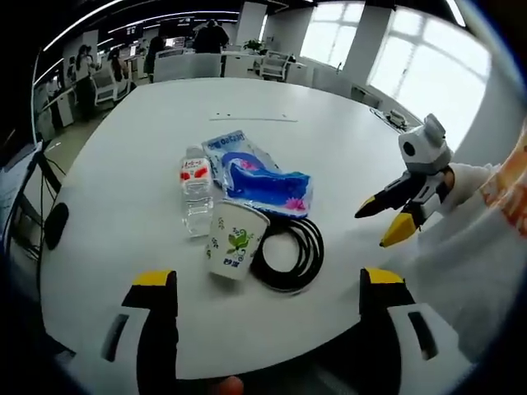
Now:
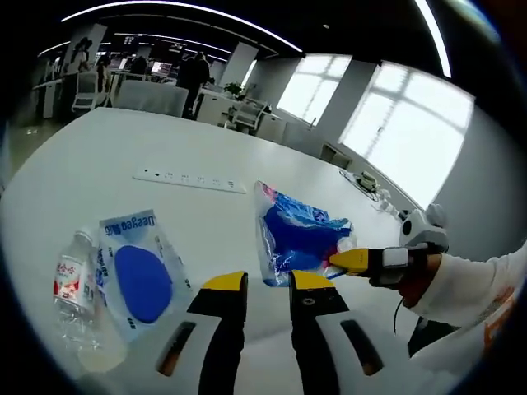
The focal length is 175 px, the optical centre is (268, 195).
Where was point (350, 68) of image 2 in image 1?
[365, 14]
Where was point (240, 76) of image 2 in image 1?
[255, 32]
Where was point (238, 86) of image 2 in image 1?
[257, 42]
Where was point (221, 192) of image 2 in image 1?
[279, 121]
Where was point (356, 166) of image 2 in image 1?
[386, 106]
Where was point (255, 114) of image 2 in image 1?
[281, 65]
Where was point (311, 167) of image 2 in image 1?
[345, 105]
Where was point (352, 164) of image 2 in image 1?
[383, 104]
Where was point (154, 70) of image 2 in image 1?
[168, 46]
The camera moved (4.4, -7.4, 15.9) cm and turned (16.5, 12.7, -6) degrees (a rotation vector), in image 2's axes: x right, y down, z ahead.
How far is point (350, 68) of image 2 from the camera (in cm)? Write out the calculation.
Match in image 1: (365, 14)
Lens distortion: too large to triangulate
Depth ≈ 230.0 cm
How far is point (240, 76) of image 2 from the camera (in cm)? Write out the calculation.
Match in image 1: (255, 32)
Lens distortion: too large to triangulate
Depth ≈ 458.3 cm
